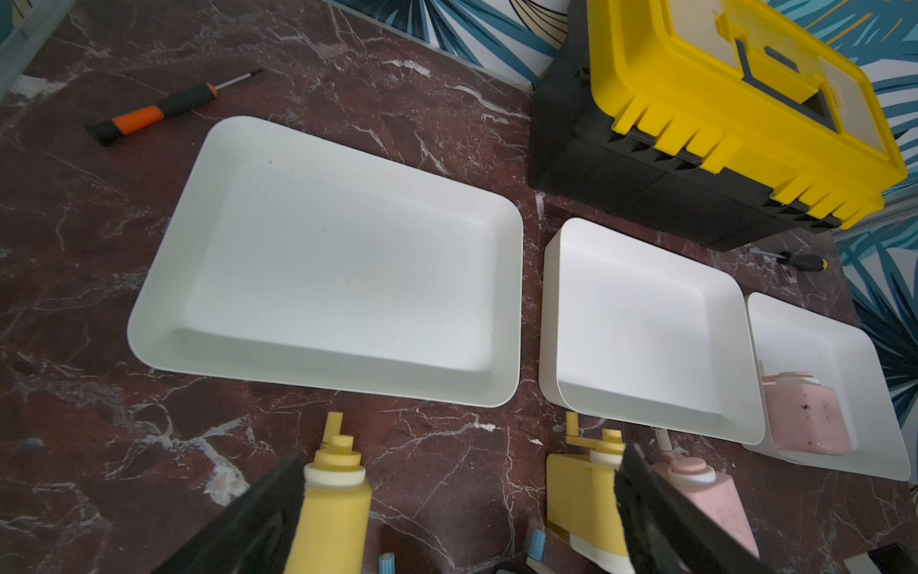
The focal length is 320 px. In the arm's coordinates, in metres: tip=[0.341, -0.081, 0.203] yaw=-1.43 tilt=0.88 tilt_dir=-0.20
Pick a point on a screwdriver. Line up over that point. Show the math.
Screwdriver: at (110, 130)
Spot straight below the gripper: (372, 431)
Error right in the image ≈ -0.216 m
Error up in the image ≈ 0.206 m
Image right, in the arm's axes = (cos(yaw), sin(yaw)) = (cos(-1.43), sin(-1.43)) = (0.140, -0.990)
Image up, in the arm's axes = (-sin(yaw), cos(yaw)) = (0.990, 0.140)
Move = error right × image right + error up × image up = -0.216 × (0.140, -0.990) + 0.206 × (0.990, 0.140) = (0.174, 0.243) m
Goal = tip + move = (0.341, -0.081) + (0.174, 0.243) = (0.515, 0.162) m
Length of the move = √(0.174² + 0.243²) = 0.299 m
Lined up already (within 0.02 m)? 0.299 ≥ 0.02, so no
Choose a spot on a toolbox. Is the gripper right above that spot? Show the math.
Toolbox: at (709, 126)
Spot straight below the gripper: (372, 431)
Error right in the image ≈ 0.233 m
Error up in the image ≈ 0.221 m
Image right, in the arm's axes = (cos(yaw), sin(yaw)) = (cos(-1.43), sin(-1.43)) = (0.140, -0.990)
Image up, in the arm's axes = (-sin(yaw), cos(yaw)) = (0.990, 0.140)
Move = error right × image right + error up × image up = 0.233 × (0.140, -0.990) + 0.221 × (0.990, 0.140) = (0.251, -0.200) m
Goal = tip + move = (0.341, -0.081) + (0.251, -0.200) = (0.592, -0.281) m
Length of the move = √(0.251² + (-0.200)²) = 0.321 m
Lined up (within 0.02 m)? 0.321 ≥ 0.02, so no
